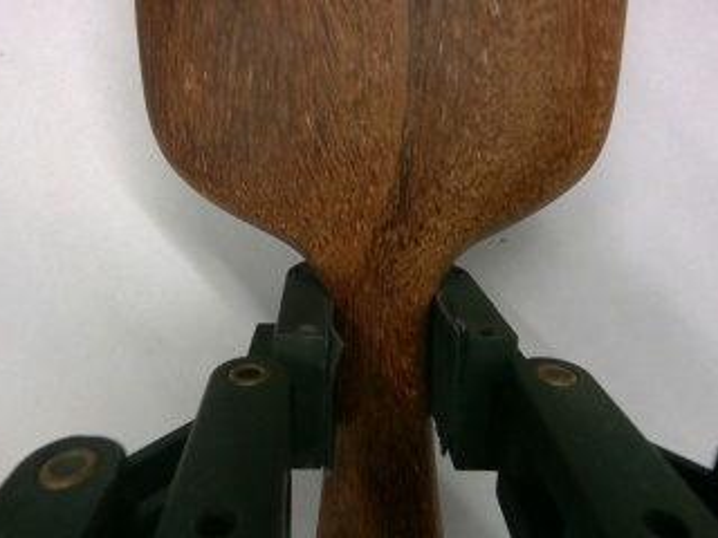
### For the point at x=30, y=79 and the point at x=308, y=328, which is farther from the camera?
the point at x=30, y=79

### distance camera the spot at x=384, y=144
around 6.4 centimetres

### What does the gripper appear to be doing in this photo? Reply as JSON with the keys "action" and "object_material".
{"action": "gripping", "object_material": "wood"}

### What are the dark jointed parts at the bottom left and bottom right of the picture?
Gripper fingers

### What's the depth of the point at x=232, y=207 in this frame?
around 6.9 centimetres

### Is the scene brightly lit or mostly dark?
Brightly lit

